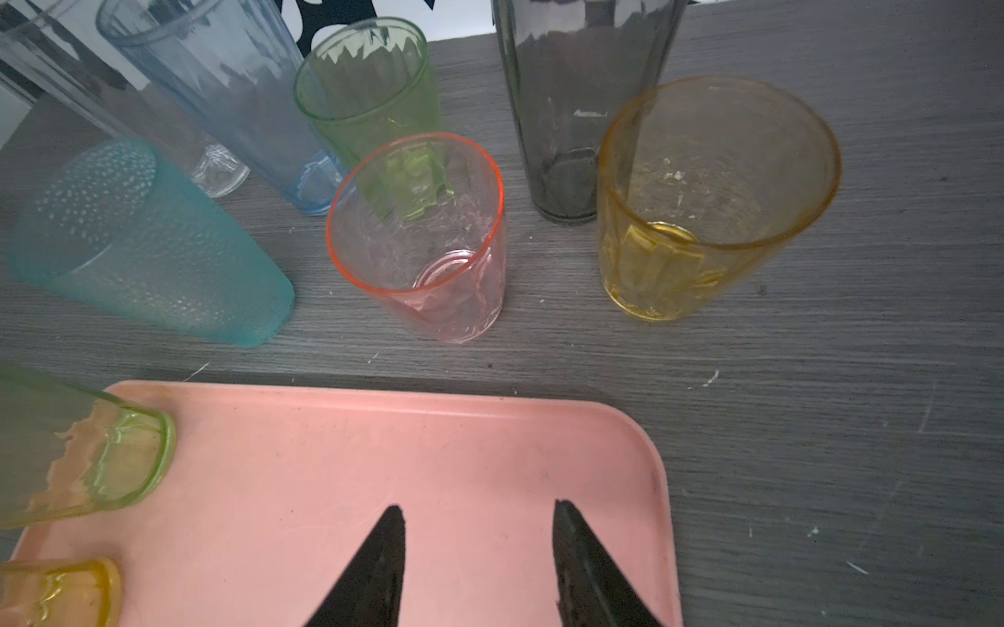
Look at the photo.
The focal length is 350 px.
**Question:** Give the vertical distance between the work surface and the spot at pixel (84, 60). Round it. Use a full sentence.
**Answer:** Relative to the work surface, the height of the spot at pixel (84, 60) is 12 cm.

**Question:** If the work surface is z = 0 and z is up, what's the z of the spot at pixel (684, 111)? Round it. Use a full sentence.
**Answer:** Measured up from the work surface, the spot at pixel (684, 111) is at 8 cm.

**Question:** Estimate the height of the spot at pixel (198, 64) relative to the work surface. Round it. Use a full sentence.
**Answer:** Measured up from the work surface, the spot at pixel (198, 64) is at 12 cm.

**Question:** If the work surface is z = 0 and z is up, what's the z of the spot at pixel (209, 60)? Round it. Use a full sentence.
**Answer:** Measured up from the work surface, the spot at pixel (209, 60) is at 12 cm.

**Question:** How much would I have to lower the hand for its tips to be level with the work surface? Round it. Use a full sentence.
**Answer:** To bring its tips level with the work surface, the hand must descend 10 cm.

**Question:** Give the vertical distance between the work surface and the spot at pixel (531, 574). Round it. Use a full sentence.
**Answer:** Measured up from the work surface, the spot at pixel (531, 574) is at 0 cm.

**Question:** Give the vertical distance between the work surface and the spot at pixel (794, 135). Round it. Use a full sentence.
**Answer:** Relative to the work surface, the height of the spot at pixel (794, 135) is 8 cm.

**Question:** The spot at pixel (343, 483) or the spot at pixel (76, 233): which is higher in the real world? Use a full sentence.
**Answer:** The one that's higher is the spot at pixel (76, 233).

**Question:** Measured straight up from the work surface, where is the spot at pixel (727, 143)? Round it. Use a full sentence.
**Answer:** The spot at pixel (727, 143) is 7 cm above the work surface.

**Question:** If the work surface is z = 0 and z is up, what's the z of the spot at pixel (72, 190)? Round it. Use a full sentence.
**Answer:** Measured up from the work surface, the spot at pixel (72, 190) is at 11 cm.

